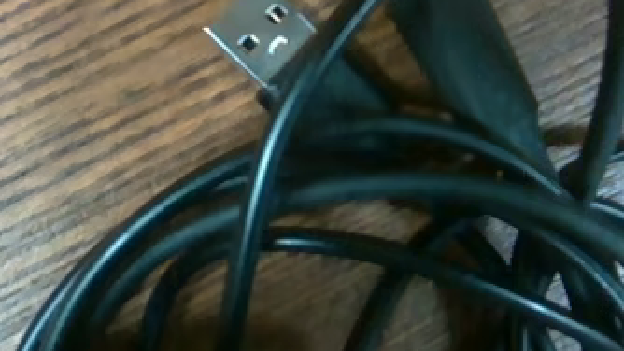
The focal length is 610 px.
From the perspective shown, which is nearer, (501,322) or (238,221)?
(238,221)

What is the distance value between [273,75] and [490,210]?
0.125 ft

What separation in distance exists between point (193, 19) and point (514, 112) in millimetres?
51

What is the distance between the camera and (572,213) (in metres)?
0.094

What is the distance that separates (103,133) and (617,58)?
83mm

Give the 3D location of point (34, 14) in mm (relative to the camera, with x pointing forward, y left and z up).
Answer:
(86, 41, 24)

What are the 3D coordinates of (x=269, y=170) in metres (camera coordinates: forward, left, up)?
(0.084, 0.006, 0.001)

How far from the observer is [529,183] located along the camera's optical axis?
0.315 feet

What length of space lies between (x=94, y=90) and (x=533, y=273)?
0.249 feet

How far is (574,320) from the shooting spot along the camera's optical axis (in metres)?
0.101

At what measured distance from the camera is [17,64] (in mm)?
86

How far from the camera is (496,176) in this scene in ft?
0.327

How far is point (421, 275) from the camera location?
0.314ft

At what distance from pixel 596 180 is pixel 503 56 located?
0.083 feet

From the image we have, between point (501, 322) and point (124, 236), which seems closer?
point (124, 236)

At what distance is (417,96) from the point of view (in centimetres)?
10.1

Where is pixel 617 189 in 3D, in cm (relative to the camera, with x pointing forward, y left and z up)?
(11.3, -5.3, -0.2)

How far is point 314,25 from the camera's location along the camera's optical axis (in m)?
0.096

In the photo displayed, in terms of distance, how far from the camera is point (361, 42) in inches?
3.85
